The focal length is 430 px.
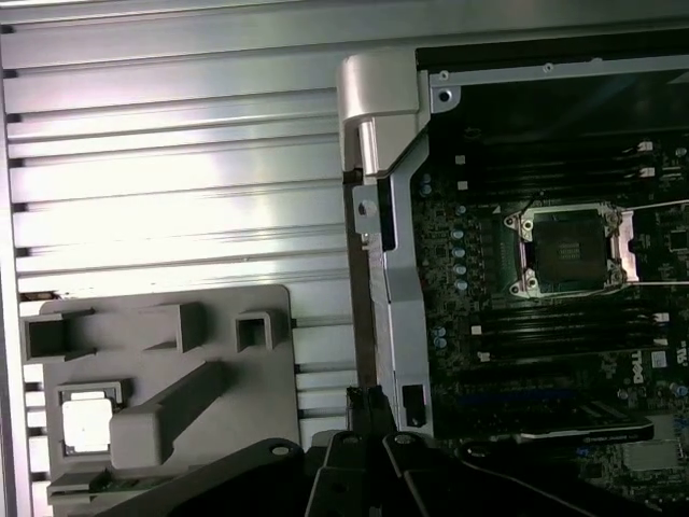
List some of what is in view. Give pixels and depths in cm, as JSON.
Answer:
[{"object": "grey fixture plate", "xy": [216, 312], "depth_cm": 36.7}, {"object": "cpu", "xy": [87, 423], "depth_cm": 35.2}]

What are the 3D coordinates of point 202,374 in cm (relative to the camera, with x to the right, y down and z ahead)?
(-10.7, 8.2, 32.6)

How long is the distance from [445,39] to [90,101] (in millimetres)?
316

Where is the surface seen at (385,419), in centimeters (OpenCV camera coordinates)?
(1.5, 5.1, 14.2)

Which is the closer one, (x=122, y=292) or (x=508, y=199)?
(x=508, y=199)

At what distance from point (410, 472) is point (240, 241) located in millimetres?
302

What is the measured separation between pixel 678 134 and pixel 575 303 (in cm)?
16.4

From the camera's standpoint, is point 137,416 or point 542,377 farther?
point 542,377

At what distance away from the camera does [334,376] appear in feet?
1.21

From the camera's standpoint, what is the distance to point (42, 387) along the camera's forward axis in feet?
1.23

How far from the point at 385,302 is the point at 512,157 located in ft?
0.69

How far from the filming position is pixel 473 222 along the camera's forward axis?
0.35 metres

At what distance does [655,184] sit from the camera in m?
0.35

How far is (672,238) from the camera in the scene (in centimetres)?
34.8

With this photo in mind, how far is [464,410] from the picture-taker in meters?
0.33

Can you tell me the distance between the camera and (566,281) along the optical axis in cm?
34.7

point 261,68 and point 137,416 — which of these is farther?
point 261,68

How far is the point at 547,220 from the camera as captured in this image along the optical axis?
1.138 feet
